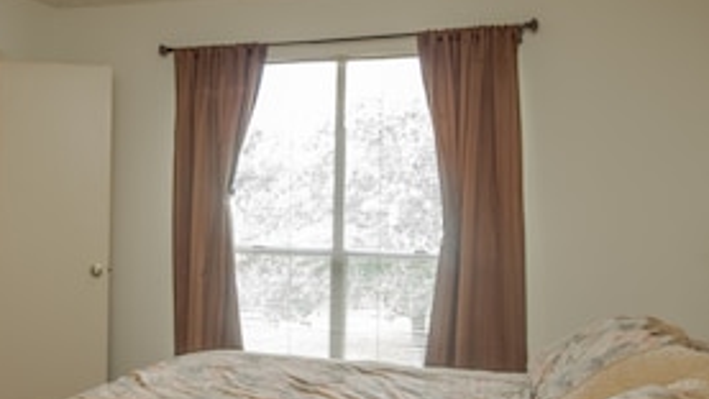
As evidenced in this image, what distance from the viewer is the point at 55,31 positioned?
4022 mm

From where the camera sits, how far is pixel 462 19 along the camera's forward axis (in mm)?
3456

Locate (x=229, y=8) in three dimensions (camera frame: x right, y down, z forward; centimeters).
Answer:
(-72, -109, 377)

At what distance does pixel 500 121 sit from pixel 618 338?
1.62 meters

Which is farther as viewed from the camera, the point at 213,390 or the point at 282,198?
the point at 282,198

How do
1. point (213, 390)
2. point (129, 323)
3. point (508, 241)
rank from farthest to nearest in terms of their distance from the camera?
1. point (129, 323)
2. point (508, 241)
3. point (213, 390)

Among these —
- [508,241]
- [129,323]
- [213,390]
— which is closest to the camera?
[213,390]

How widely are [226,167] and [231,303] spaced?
0.75m

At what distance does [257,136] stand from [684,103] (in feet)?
7.17

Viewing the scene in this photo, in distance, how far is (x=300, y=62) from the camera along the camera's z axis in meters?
3.71

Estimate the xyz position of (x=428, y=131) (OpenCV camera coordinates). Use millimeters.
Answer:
(380, -357, 3549)

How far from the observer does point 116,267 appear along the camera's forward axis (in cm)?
392

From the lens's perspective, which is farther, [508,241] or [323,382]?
[508,241]

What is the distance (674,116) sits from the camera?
325 centimetres

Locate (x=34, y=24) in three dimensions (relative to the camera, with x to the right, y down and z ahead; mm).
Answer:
(-1935, -1057, 3932)

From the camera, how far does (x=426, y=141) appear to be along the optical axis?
355 cm

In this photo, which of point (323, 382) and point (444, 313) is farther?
point (444, 313)

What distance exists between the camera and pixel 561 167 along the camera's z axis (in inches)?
132

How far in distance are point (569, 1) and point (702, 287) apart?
151 cm

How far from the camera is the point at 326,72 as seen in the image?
12.2 ft

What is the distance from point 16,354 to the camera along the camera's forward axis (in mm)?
3637

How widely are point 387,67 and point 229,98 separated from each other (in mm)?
889

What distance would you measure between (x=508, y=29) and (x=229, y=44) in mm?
1511
